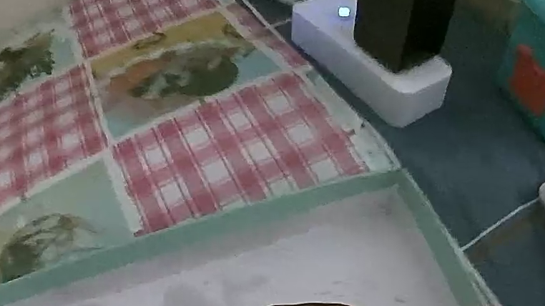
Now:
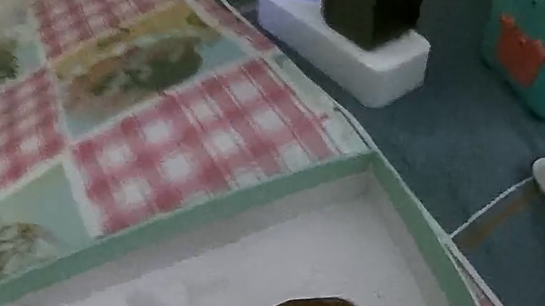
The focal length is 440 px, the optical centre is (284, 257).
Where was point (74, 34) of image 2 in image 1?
[110, 35]
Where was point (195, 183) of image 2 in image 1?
[232, 188]
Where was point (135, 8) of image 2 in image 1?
[171, 14]
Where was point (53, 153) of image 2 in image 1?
[94, 149]
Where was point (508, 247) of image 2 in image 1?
[513, 262]
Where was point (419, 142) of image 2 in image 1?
[437, 161]
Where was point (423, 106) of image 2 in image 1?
[442, 127]
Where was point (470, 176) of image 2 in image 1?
[482, 195]
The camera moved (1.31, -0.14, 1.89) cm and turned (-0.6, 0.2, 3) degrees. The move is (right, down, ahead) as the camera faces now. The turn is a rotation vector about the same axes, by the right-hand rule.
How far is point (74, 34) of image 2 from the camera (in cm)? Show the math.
In image 1: (110, 35)
Lens distortion: too large to triangulate
Depth by eye ≈ 29.3 cm
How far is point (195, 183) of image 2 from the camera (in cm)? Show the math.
In image 1: (232, 188)
Lens distortion: small
With the camera's turn undone = (232, 188) rotated by (0.6, -0.2, -3) degrees = (227, 186)
Parallax in x = 227 - 195 = 32 px
Pixels from centre = 227 - 284 = -57 px
Depth = (focal length × move right - pixels from centre × move ahead) / parallax = (440 × 1.31 - (-57) × 1.89) / 32 = (576.4 - (-107.73)) / 32 = 684.13 / 32 = 21.4 cm
